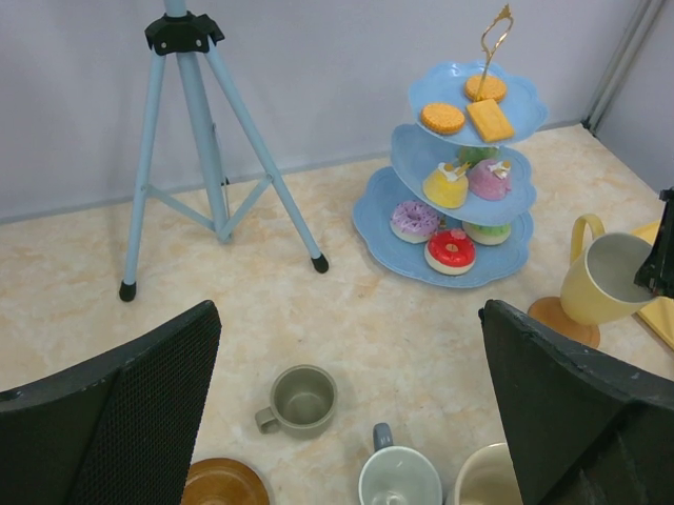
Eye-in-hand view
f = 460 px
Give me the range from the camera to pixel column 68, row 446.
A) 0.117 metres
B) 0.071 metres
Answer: B
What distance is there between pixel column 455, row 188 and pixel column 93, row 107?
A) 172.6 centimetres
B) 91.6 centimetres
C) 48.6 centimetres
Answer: C
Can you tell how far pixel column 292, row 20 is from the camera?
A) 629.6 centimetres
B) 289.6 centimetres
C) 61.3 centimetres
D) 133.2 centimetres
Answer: C
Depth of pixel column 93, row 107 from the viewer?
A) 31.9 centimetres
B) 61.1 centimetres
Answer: B
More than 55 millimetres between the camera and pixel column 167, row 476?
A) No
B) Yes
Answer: B
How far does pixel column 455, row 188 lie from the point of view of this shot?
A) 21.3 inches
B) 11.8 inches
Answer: A
